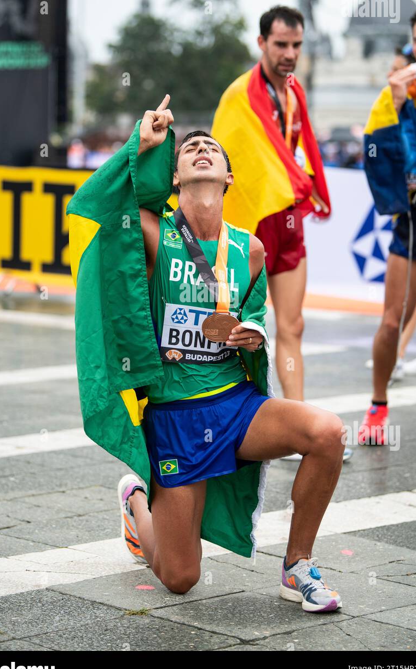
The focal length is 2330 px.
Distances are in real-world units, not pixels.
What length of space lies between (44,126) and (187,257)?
2819 centimetres

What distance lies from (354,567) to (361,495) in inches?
89.6

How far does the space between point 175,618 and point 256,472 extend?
91 cm

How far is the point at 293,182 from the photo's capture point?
12.8 meters

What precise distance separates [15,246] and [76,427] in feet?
46.2

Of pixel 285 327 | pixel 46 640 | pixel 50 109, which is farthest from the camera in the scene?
pixel 50 109

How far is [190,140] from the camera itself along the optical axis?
8457 millimetres

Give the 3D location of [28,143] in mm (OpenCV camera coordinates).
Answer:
(-2791, -2961, 36233)

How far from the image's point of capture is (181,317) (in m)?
8.27

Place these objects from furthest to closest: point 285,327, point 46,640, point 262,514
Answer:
point 285,327, point 262,514, point 46,640

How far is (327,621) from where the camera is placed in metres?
7.83

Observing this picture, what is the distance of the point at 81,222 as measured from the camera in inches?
316

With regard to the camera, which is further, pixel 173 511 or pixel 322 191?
pixel 322 191

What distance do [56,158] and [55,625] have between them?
30.7 m

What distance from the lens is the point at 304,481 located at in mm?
8113

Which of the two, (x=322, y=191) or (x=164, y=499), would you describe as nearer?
(x=164, y=499)

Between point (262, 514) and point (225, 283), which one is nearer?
point (225, 283)

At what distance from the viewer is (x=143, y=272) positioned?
8.16 metres

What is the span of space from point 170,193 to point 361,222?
1718cm

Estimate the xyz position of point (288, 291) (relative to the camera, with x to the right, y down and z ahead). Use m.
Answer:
(0.45, -0.24, 12.87)

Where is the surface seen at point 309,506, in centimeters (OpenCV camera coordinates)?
(36, 60, 815)

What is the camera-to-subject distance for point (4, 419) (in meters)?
14.2

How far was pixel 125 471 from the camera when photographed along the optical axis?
12115 mm
